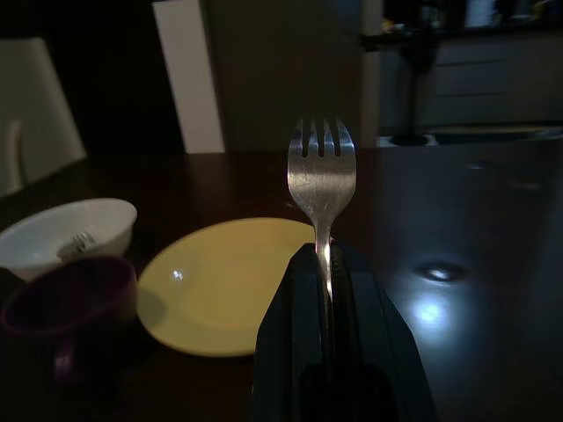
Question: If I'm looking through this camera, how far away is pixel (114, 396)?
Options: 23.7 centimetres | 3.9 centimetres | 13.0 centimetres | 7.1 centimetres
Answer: 23.7 centimetres

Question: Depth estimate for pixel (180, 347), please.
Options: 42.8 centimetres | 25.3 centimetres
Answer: 25.3 centimetres

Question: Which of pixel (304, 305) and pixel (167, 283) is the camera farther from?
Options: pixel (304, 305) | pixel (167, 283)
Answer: pixel (167, 283)

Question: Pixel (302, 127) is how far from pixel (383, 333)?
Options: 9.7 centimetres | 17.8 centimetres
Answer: 9.7 centimetres

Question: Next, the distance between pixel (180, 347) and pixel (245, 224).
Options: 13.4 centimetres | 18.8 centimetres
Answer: 18.8 centimetres

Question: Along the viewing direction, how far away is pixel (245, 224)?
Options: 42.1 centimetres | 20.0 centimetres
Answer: 42.1 centimetres

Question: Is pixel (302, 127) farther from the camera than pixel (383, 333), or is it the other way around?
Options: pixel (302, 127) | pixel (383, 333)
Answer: pixel (302, 127)

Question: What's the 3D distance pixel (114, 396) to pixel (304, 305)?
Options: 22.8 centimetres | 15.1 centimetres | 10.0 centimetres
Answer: 22.8 centimetres

